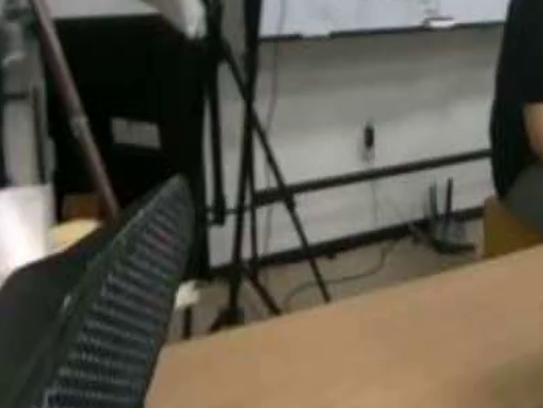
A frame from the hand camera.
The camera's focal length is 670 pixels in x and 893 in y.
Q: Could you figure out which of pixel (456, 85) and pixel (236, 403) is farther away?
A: Pixel (456, 85)
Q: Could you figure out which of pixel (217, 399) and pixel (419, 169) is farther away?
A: Pixel (419, 169)
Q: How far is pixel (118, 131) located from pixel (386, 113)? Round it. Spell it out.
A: One hundred eleven centimetres
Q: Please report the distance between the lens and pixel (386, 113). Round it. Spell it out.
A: Two hundred eighty-nine centimetres
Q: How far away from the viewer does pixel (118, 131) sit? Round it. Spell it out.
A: Two hundred fifty-three centimetres
